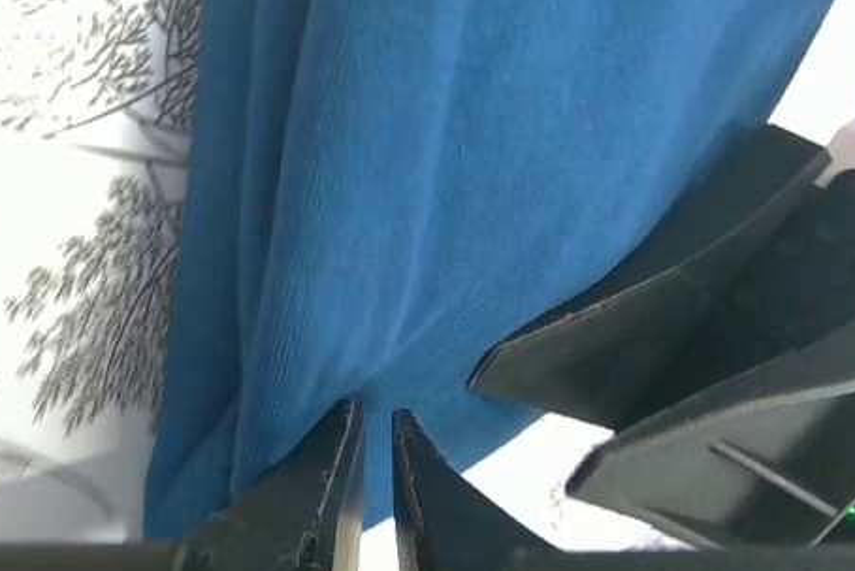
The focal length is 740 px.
How close are the fingertips to the navy cloth seen at (x=471, y=76), distance-wise in cm?
Answer: Roughly 6.8cm
